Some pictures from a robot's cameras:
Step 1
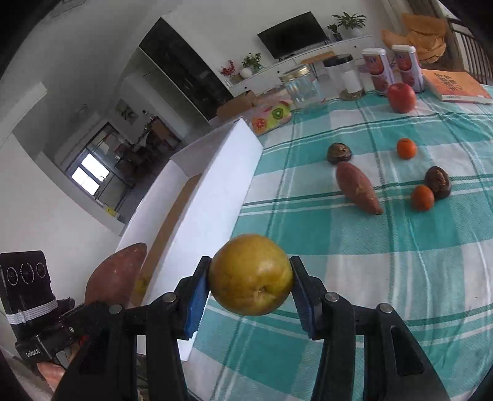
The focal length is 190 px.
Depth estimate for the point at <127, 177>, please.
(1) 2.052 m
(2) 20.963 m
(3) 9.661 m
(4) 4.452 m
4
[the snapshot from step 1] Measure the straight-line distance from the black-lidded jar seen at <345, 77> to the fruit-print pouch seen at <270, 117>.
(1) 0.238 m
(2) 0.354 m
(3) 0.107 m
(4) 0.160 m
1
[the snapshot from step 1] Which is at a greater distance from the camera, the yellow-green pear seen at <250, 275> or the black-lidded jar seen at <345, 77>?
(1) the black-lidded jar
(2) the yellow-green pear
1
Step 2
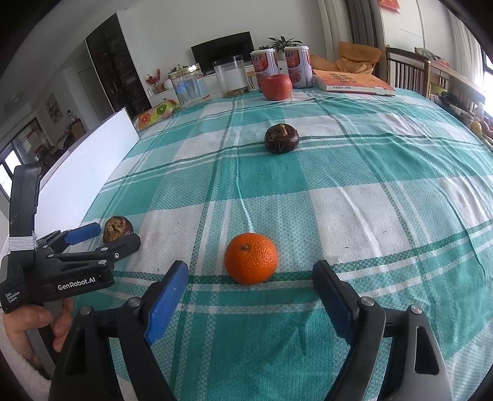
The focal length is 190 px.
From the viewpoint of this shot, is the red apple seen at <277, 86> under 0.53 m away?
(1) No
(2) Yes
2
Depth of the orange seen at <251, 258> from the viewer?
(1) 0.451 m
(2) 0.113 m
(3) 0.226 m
2
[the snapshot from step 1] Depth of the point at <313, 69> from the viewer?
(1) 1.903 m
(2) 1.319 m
1
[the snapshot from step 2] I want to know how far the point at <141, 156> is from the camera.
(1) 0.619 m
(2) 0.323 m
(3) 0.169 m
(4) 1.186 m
2
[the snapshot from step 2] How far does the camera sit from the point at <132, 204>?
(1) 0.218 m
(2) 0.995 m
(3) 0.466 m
1
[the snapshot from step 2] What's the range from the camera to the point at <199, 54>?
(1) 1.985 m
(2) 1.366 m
1
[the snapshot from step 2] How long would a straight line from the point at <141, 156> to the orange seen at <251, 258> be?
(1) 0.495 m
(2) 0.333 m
2
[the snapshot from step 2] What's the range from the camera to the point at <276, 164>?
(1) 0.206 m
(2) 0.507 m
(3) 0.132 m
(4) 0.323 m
1
